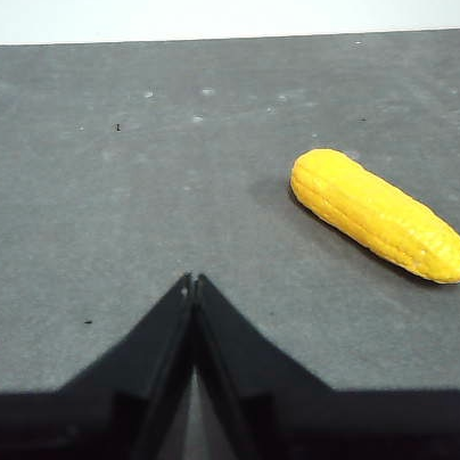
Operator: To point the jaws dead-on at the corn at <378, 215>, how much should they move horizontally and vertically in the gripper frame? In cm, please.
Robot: 11.1 cm right, then 5.2 cm down.
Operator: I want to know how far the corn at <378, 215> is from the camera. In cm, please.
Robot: 30.9 cm.
